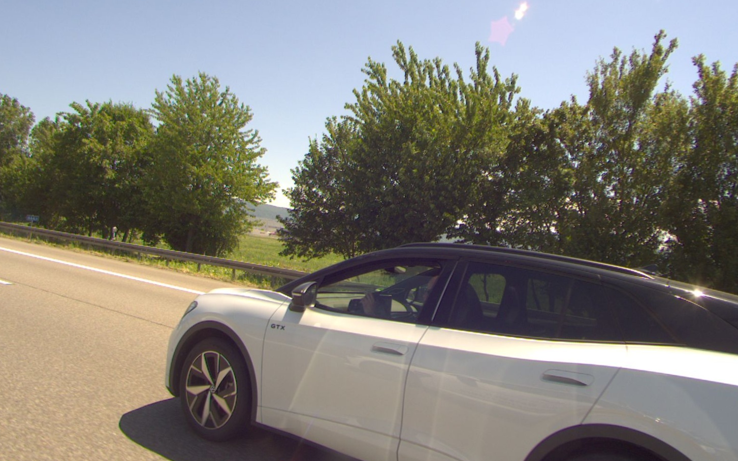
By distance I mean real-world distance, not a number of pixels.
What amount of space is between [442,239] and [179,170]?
53.4ft

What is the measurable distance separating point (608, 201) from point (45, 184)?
35.2 meters

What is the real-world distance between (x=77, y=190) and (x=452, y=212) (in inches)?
1007

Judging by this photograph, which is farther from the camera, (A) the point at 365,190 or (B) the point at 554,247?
(A) the point at 365,190

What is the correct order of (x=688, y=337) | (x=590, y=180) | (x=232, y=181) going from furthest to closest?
(x=232, y=181), (x=590, y=180), (x=688, y=337)

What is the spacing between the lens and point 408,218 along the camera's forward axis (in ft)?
60.2

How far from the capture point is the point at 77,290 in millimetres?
10870

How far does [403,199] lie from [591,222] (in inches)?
255

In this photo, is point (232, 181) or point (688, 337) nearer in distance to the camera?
point (688, 337)

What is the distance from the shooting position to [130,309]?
9220 millimetres

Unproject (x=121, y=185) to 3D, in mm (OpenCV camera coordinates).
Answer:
(-14535, -2524, 30233)

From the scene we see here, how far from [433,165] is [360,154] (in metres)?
3.33

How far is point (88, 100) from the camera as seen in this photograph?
32.9 meters

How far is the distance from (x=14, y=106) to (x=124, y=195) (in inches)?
765

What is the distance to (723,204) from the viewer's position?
13283 mm

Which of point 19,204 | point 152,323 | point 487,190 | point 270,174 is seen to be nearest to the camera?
point 152,323

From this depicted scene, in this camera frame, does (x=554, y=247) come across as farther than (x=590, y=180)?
Yes

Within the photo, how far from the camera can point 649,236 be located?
14536mm

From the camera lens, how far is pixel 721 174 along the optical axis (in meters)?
14.1

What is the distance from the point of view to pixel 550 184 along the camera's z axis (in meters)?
16.5

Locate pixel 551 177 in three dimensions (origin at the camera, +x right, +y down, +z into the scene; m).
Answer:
(6.03, -1.66, 16.42)

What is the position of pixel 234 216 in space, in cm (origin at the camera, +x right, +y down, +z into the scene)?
(-748, -73, 2839)

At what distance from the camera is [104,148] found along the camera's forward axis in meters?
30.9
